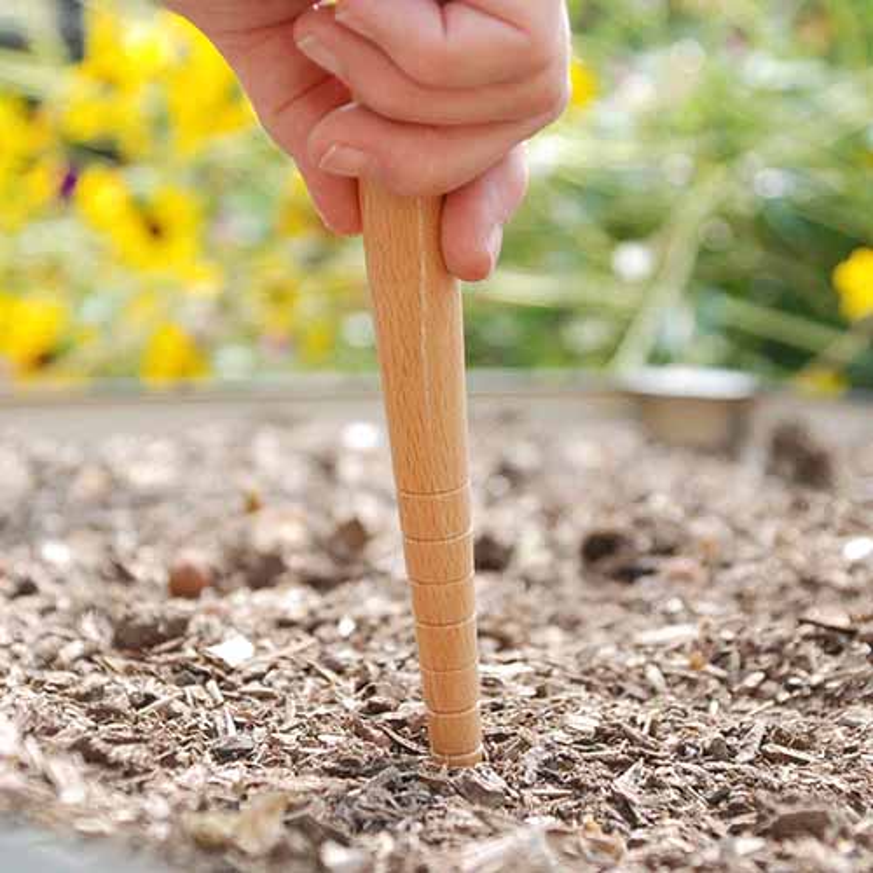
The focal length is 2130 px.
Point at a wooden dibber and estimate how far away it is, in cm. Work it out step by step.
Pixel: (430, 456)
Endpoints: (404, 199), (461, 765)
Apparent span = √((461 - 404)² + (765 - 199)²) = 569 px
Real span ≈ 12.3 cm
Distance from the camera = focal length × real span / apparent span = 2130 × 12.3 / 569 = 46.0 cm
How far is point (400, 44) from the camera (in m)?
0.417
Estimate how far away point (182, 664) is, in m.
0.539
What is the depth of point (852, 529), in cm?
66.0
